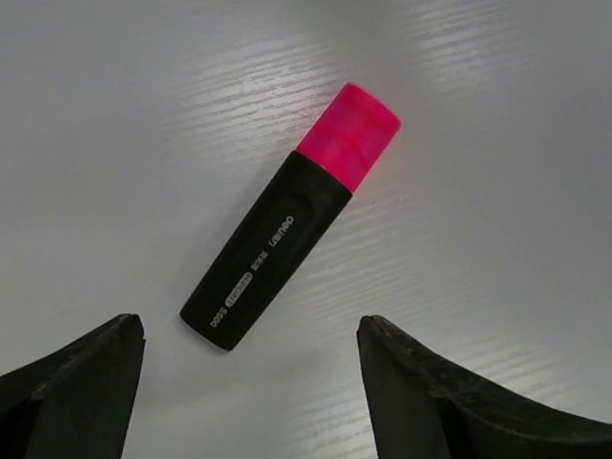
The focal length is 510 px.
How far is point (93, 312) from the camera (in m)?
0.19
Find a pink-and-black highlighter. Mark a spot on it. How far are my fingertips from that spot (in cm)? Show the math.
Where the fingertips would meet: pixel (248, 325), depth ≈ 14.9 cm
Pink-and-black highlighter: pixel (315, 182), depth ≈ 18.1 cm
Forward = object depth - fingertip depth = 18.1 - 14.9 = 3.2 cm
Right of the fingertips ≈ 2.2 cm
Down from the fingertips ≈ -4.7 cm
Straight-line distance = √(forward² + right² + down²) = √(3.2² + 2.2² + (-4.7)²) = 6.1 cm
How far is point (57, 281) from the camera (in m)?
0.19
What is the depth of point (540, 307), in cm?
20.8
